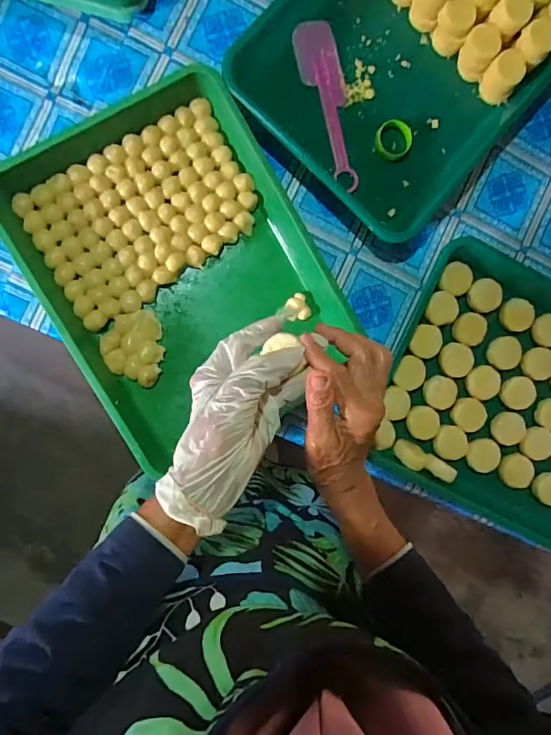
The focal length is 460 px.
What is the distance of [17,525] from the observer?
4.069 ft

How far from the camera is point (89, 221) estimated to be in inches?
19.52

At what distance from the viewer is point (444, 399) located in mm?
537

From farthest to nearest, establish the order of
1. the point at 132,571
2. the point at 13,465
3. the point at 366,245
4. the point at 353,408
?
the point at 13,465
the point at 366,245
the point at 353,408
the point at 132,571

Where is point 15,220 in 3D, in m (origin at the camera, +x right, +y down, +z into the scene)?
(-0.269, -0.152, 0.478)

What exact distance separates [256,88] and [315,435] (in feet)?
1.226

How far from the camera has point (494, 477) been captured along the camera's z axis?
0.551 meters

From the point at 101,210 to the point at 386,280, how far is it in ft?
1.082

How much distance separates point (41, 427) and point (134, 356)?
0.905m

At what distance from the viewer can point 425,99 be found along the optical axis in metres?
0.545

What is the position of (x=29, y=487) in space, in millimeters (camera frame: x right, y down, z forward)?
(-669, 324, 1252)

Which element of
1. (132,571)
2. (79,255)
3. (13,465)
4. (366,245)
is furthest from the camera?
(13,465)

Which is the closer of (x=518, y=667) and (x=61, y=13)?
(x=61, y=13)

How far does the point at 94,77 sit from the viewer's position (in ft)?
1.781

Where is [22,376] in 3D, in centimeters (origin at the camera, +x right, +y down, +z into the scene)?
(-67.4, 2.3, 122.7)

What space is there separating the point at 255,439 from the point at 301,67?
16.86 inches

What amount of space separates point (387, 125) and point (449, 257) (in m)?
0.170

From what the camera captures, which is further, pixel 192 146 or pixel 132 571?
pixel 192 146

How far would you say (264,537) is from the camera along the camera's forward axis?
0.490 metres

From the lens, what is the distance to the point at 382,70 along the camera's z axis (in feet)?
1.762

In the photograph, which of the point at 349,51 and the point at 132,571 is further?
the point at 349,51

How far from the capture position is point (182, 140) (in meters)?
0.501

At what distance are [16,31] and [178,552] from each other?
597mm
